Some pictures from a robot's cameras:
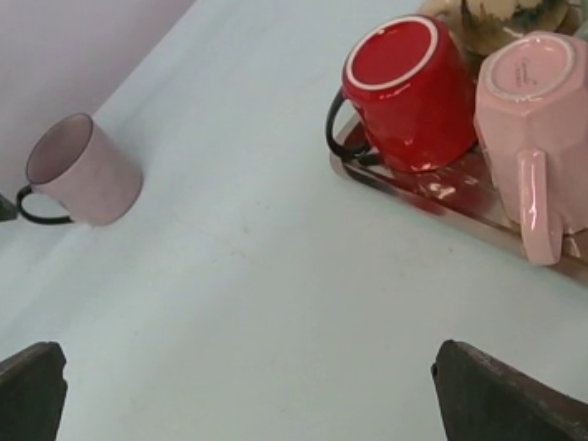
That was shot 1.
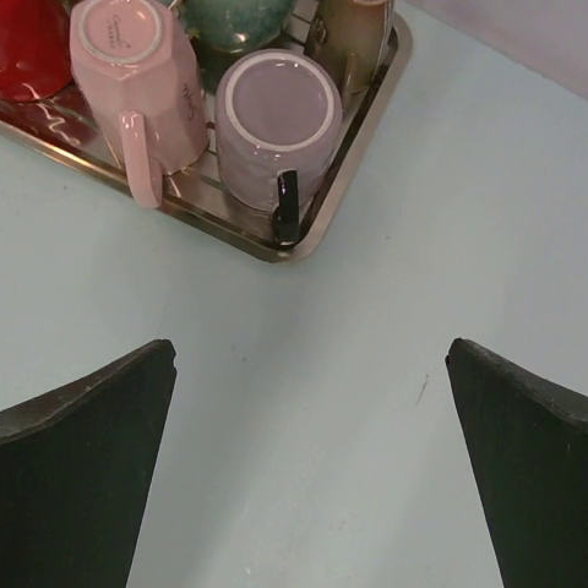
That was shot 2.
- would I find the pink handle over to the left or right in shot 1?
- right
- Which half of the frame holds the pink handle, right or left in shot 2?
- left
